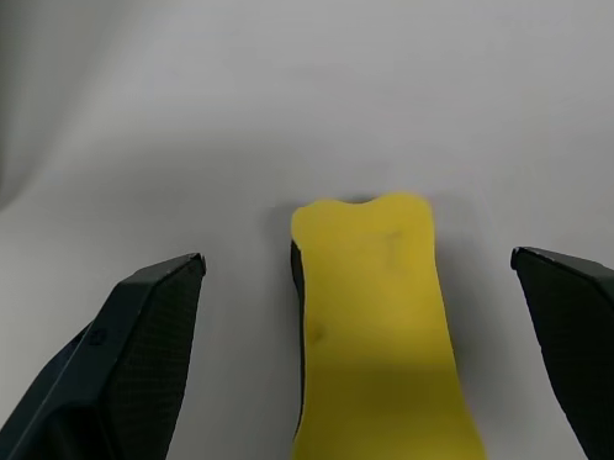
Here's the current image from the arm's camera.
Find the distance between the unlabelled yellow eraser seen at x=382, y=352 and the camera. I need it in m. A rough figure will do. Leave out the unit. 0.11
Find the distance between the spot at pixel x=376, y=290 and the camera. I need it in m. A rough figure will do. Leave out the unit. 0.12
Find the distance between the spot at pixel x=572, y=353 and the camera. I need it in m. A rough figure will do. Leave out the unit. 0.08
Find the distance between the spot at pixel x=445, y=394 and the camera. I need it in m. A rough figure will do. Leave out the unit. 0.11
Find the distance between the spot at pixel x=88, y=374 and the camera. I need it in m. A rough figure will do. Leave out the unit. 0.06
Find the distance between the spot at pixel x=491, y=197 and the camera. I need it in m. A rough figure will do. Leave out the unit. 0.15
